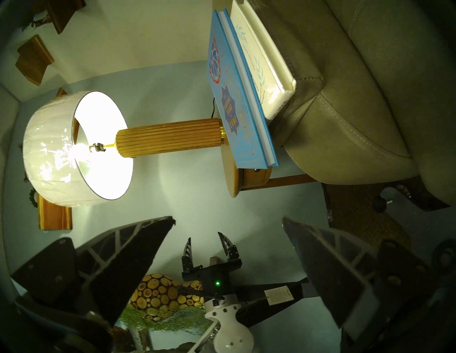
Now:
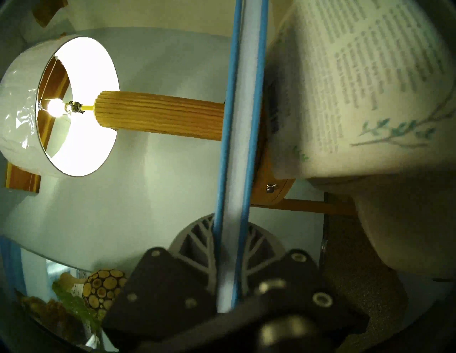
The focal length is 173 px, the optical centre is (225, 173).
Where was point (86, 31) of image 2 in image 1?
[78, 82]
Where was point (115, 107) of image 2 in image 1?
[132, 140]
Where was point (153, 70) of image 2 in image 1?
[148, 103]
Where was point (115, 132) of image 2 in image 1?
[132, 160]
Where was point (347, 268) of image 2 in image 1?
[354, 228]
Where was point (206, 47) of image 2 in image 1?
[187, 73]
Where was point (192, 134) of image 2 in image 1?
[194, 146]
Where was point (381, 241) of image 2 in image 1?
[305, 167]
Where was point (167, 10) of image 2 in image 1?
[147, 50]
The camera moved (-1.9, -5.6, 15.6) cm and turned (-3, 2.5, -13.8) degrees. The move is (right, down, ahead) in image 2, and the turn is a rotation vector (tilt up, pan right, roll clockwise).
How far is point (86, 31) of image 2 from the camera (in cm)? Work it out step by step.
Match in image 1: (78, 82)
Lens distortion: too large to triangulate
Estimated depth ≈ 91.7 cm
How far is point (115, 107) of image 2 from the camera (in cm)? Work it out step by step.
Match in image 1: (132, 140)
Lens distortion: too large to triangulate
Estimated depth ≈ 46.7 cm
